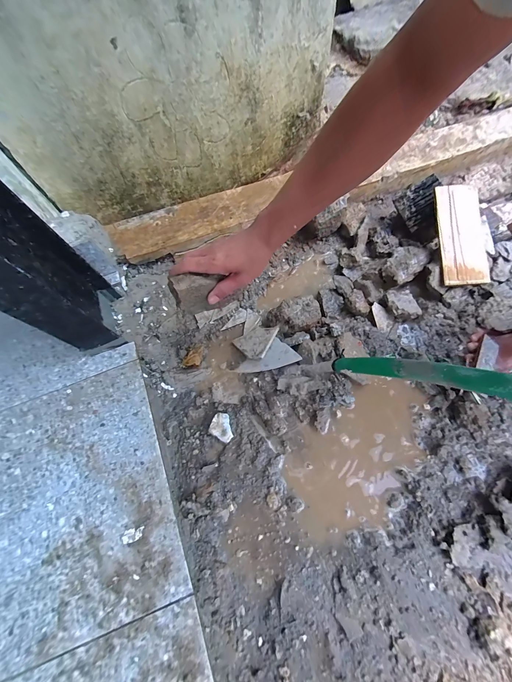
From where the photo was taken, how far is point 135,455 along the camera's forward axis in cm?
48.9

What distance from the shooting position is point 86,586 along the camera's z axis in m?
0.42

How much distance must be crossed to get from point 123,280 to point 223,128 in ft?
1.42

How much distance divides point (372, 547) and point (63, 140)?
0.96 metres

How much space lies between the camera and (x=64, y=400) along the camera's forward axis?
53.6cm

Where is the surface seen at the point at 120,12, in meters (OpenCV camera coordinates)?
(-0.221, -0.534, 0.446)

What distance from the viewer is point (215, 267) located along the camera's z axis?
41.7 centimetres

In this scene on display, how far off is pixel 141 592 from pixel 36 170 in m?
0.82

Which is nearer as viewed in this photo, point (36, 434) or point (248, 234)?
point (248, 234)

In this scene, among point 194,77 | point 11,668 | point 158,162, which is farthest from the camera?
point 158,162

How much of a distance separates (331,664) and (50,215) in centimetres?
97.2

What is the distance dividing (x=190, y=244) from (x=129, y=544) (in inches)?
23.91

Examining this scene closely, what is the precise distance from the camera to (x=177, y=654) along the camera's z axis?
0.38 m

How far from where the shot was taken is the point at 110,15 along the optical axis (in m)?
0.44

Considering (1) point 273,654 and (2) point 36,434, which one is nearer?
(1) point 273,654

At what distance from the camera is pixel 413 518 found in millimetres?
465

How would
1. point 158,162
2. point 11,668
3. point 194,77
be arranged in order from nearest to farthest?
1. point 11,668
2. point 194,77
3. point 158,162

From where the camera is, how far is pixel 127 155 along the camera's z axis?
2.044ft

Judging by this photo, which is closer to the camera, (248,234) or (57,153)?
(248,234)

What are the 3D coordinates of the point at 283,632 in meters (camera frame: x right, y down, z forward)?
(0.042, 0.444, 0.418)

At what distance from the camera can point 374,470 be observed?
0.51m

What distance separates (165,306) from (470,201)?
0.74 meters

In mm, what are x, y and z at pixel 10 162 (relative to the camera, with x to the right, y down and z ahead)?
(-494, -361, 553)
